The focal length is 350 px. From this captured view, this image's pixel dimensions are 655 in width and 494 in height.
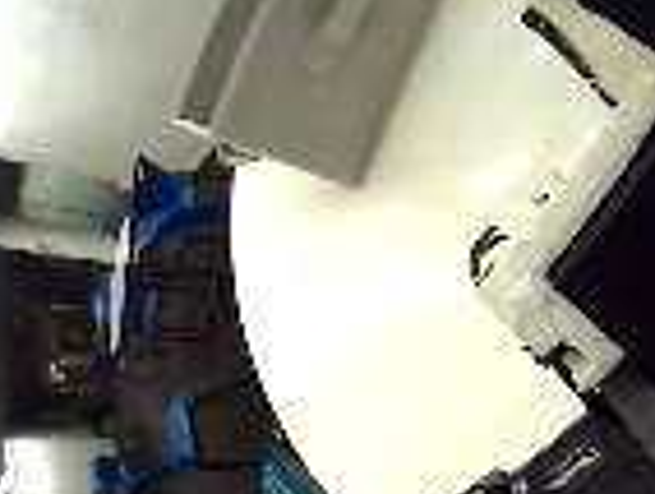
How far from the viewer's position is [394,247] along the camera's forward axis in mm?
305

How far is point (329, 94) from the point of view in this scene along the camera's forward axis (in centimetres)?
30.1

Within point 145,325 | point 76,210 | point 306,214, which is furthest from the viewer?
point 76,210

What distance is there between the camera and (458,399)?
0.222 meters

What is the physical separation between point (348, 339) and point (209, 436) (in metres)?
2.833

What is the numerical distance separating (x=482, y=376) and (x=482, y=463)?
63 millimetres

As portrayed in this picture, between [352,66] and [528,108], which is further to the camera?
[352,66]

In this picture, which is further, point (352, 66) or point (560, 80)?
point (352, 66)

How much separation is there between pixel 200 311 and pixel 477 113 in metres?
3.082

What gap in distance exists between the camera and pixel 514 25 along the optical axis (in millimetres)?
240

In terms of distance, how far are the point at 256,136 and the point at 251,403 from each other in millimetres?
2169

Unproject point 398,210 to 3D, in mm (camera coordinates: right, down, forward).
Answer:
(64, -34, 309)

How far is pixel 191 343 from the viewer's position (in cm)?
311.2

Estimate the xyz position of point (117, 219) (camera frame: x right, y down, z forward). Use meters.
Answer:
(-3.220, -0.460, 4.934)

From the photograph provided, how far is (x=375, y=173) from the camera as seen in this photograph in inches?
13.54

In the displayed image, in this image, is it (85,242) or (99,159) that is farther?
(85,242)

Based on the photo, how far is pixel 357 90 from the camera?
31.3 centimetres

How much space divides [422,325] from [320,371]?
0.143 meters

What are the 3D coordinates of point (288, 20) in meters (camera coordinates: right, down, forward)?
(-0.036, -0.183, 0.254)

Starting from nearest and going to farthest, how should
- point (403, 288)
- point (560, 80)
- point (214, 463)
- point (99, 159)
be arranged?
point (560, 80)
point (403, 288)
point (214, 463)
point (99, 159)

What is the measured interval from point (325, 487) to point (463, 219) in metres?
0.303

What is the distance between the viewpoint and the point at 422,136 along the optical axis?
303 millimetres

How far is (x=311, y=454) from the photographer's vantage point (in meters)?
0.342
